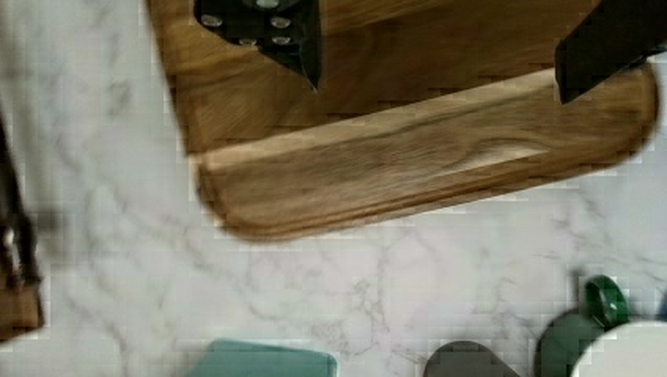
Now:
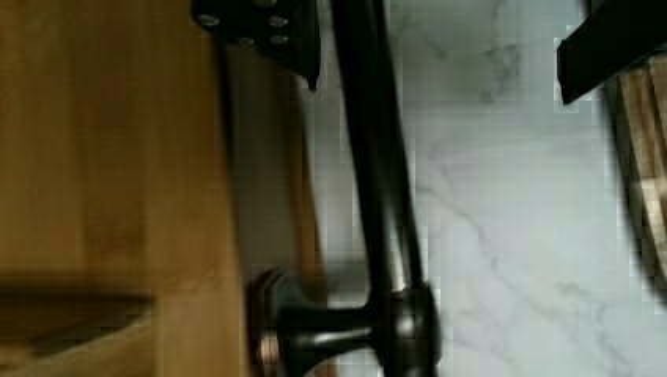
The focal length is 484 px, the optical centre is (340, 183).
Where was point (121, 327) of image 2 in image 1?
out of view
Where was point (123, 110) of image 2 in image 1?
out of view
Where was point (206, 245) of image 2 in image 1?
out of view
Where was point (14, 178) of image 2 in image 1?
out of view
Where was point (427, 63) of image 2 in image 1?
[79, 90]
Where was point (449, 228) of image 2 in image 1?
[96, 191]
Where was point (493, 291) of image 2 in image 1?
[123, 227]
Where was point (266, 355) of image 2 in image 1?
out of view
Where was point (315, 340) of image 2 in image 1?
out of view
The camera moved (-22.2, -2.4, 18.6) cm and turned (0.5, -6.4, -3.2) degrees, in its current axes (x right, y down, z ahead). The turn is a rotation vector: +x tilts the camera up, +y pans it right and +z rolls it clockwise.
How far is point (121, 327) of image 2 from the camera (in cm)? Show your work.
Match in image 1: out of view, so can't triangulate
Depth by eye ≈ 13.1 cm
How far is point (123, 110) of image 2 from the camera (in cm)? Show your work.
Match in image 1: out of view, so can't triangulate
Depth by eye ≈ 15.2 cm
